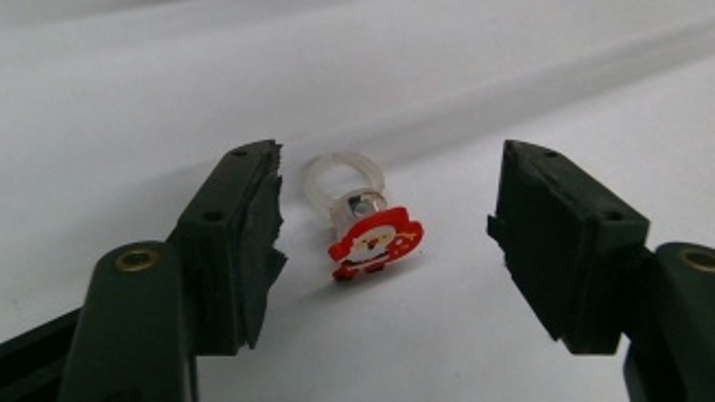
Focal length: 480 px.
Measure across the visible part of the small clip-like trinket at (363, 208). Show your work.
Physical size ~ 3.5 cm
Edge pixels: (344, 151), (383, 268)
Size in the image = sqrt((383 - 344)**2 + (268 - 151)**2) = 123 px
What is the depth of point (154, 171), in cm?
12.1
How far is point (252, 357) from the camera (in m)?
0.111
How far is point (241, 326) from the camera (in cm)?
7.7
